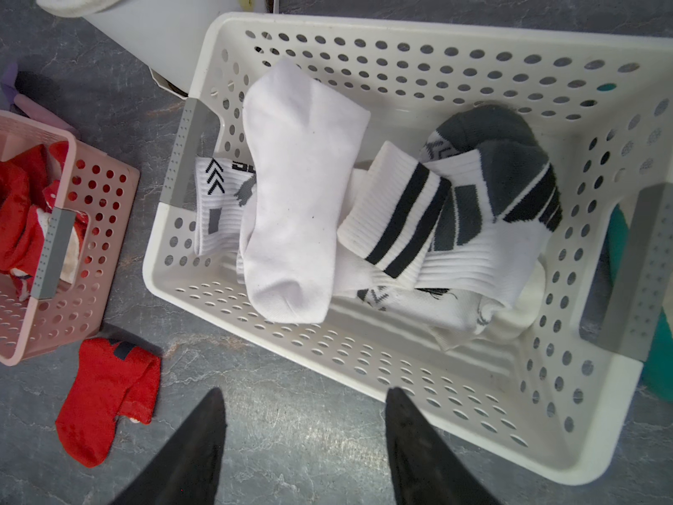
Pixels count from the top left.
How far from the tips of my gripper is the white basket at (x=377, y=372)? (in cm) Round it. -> 11
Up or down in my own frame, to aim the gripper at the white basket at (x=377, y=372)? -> down
